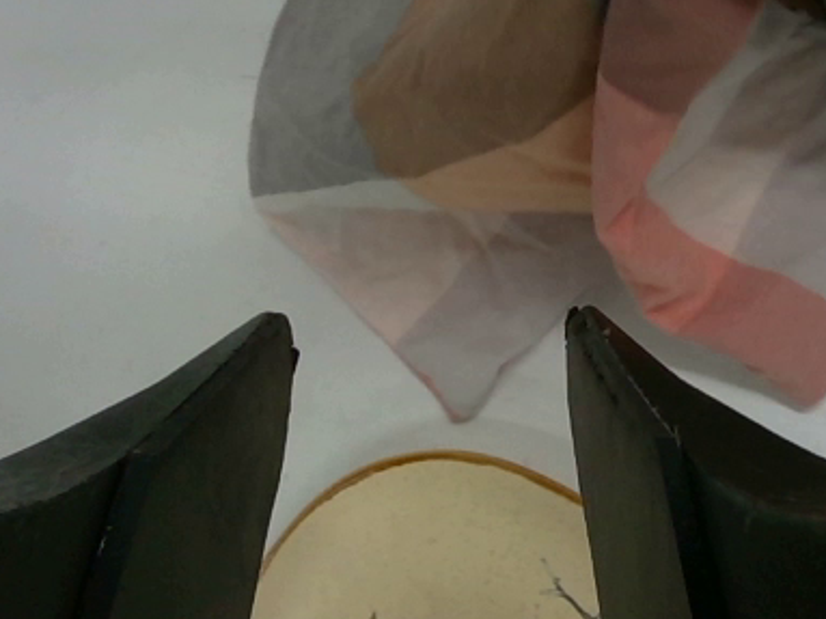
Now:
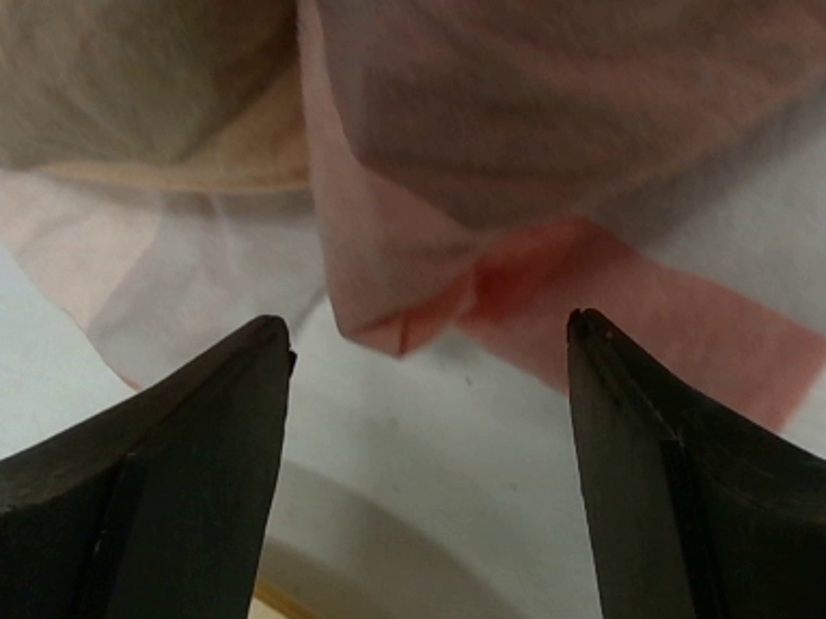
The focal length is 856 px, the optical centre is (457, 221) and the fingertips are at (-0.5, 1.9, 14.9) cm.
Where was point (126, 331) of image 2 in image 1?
[426, 342]
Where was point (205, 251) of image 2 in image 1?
[489, 291]
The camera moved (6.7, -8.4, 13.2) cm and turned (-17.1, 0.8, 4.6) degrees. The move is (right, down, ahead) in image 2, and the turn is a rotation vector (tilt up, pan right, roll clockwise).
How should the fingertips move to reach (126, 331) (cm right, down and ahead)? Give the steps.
In image 1: (426, 342)
Lens distortion: small
With the camera's turn undone = (426, 342) rotated by (17.1, -0.8, -4.6) degrees = (413, 87)
Parallax in x = 413 - 126 = 287 px
Pixels from centre = 413 - 457 = -44 px
Depth = (focal length * move right - pixels from centre * move ahead) / parallax = (856 * 6.7 - (-44) * 13.2) / 287 = (5735.2 - (-580.8)) / 287 = 6316 / 287 = 22.0 cm
Right of the camera = (x - centre x) * depth / focal length = (126 - 457) * 22.0 / 856 = -8.5 cm
Down from the camera = (y - centre y) * depth / focal length = (331 - 221) * 22.0 / 856 = 2.8 cm
Offset = (right, down, depth) - fingertips = (-8.5, 2.8, 22.0) - (-0.5, 1.9, 14.9) = (-8.0, 0.9, 7.1) cm
Between the fingers? no
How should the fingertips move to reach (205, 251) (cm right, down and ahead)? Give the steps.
In image 1: (489, 291)
Lens distortion: small
With the camera's turn undone = (489, 291) rotated by (17.1, -0.8, -4.6) degrees = (473, 30)
Parallax in x = 473 - 205 = 268 px
Pixels from centre = 473 - 457 = 16 px
Depth = (focal length * move right - pixels from centre * move ahead) / parallax = (856 * 6.7 - 16 * 13.2) / 268 = (5735.2 - 211.2) / 268 = 5524 / 268 = 20.6 cm
Right of the camera = (x - centre x) * depth / focal length = (205 - 457) * 20.6 / 856 = -6.1 cm
Down from the camera = (y - centre y) * depth / focal length = (251 - 221) * 20.6 / 856 = 0.7 cm
Offset = (right, down, depth) - fingertips = (-6.1, 0.7, 20.6) - (-0.5, 1.9, 14.9) = (-5.6, -1.2, 5.7) cm
Between the fingers? no
